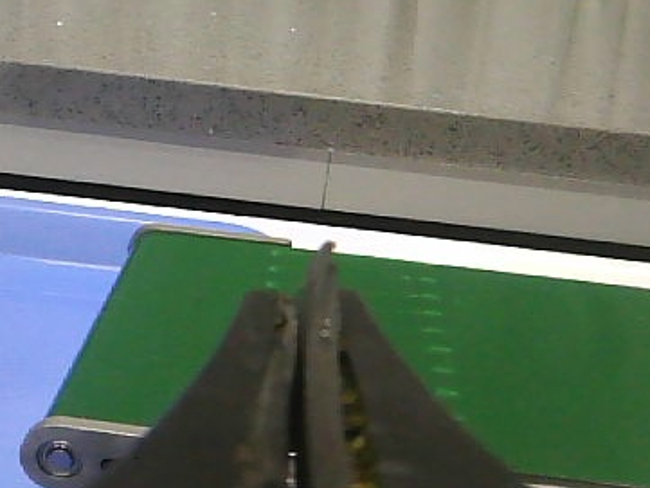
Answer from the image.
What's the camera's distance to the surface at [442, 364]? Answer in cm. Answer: 36.9 cm
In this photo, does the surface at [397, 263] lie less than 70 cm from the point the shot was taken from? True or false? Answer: true
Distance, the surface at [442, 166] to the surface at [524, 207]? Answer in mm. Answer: 69 mm
